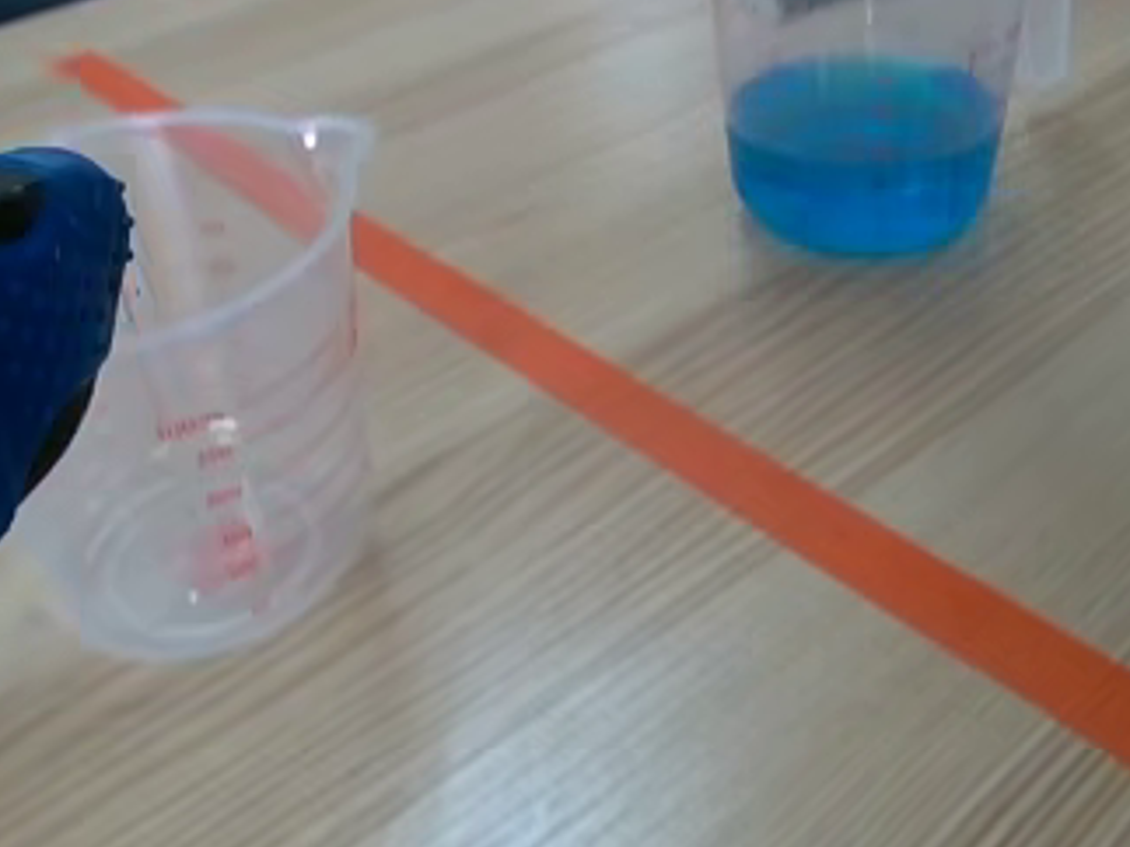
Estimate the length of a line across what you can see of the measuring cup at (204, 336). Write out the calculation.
Real size ≈ 11.1 cm
Edges: (183, 656), (220, 115)
Size in pixels = √((220 − 183)² + (656 − 115)²) = 542 px
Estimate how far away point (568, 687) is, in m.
0.264
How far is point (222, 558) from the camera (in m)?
0.257
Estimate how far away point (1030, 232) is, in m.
0.398
